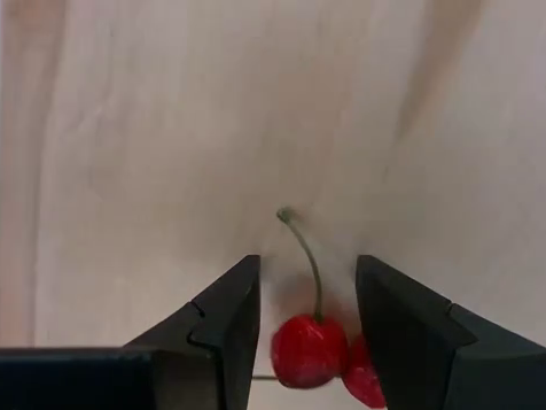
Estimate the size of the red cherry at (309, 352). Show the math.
Real size ≈ 2.2 cm
Endpoints: (271, 352), (346, 352)
Size in pixels = 346 − 271 = 75 px
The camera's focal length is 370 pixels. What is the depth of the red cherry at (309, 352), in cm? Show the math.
Distance from the camera = focal length × real size / size in pixels = 370 × 2.2 / 75 = 10.9 cm
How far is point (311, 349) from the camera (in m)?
0.10
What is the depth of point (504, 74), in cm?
9.6
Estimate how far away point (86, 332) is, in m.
0.12
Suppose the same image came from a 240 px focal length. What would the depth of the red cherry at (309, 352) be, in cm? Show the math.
Distance from the camera = focal length × real size / size in pixels = 240 × 2.2 / 75 = 7.0 cm
